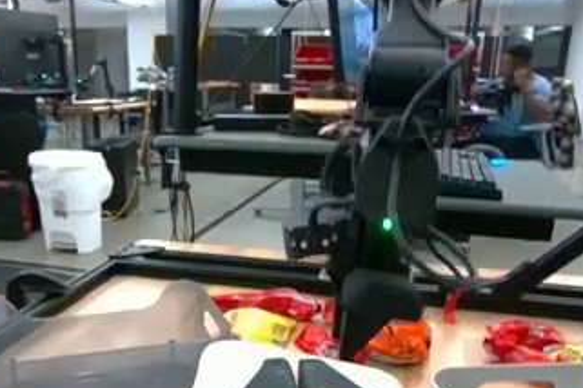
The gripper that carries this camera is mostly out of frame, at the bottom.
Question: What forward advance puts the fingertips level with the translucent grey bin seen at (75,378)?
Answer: Around 26.2 centimeters to go.

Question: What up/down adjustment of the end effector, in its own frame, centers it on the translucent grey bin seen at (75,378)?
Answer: The up/down move of the end effector in its own frame that lines it up with the translucent grey bin seen at (75,378) is 14.6 centimeters down.

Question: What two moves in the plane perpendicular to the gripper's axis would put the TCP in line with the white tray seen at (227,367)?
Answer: To center the white tray seen at (227,367) on the tool axis, the gripper moves 2.2 centimeters to the left and 14.7 centimeters down.

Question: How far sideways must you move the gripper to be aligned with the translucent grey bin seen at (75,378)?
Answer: 12.7 centimeters to the left to line up with the translucent grey bin seen at (75,378).

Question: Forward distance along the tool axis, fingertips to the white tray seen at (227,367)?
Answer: Around 28.1 centimeters to go.

